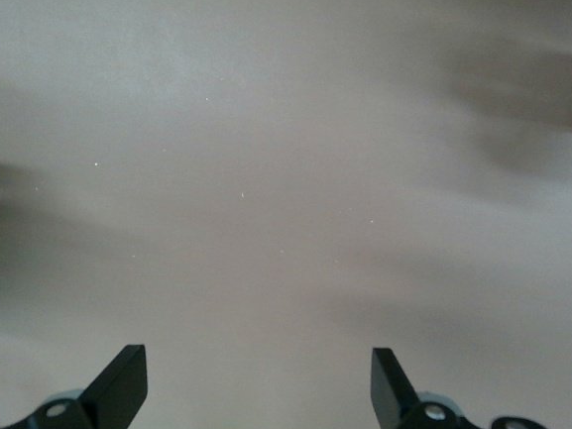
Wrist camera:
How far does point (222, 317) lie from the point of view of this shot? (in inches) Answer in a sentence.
It's about 23.4 inches away.
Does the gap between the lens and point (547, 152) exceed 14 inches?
yes
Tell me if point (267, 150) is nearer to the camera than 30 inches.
yes
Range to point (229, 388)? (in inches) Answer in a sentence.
It's 24.4 inches away.
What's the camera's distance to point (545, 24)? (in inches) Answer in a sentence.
It's 19.2 inches away.
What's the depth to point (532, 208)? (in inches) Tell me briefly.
Depth: 21.1 inches.
